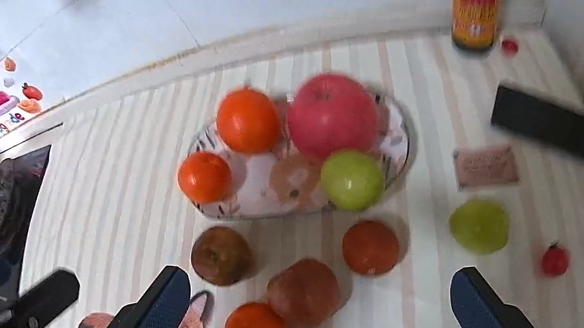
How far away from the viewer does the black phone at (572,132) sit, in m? Approximately 0.325 m.
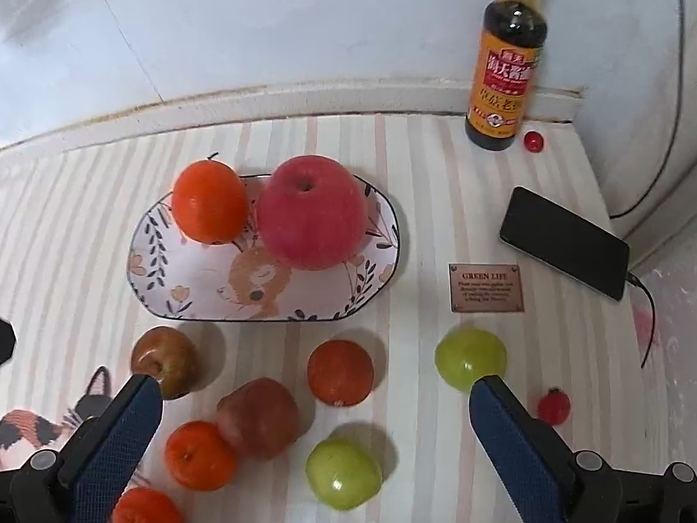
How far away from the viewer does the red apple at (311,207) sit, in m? Approximately 0.304 m.
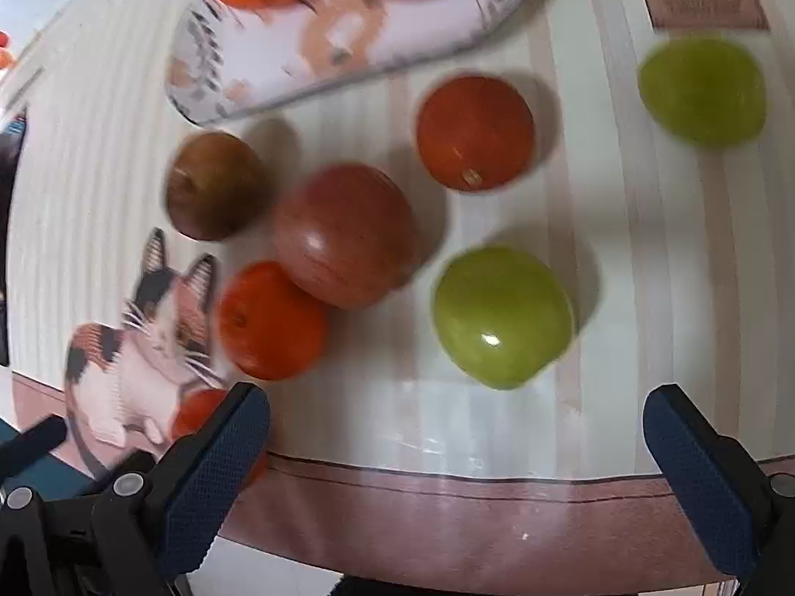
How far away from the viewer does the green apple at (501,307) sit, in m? Approximately 0.168 m.
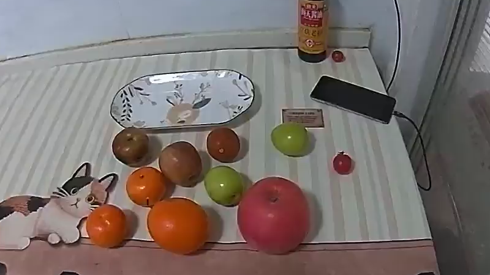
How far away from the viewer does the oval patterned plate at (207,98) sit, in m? Approximately 0.715 m.
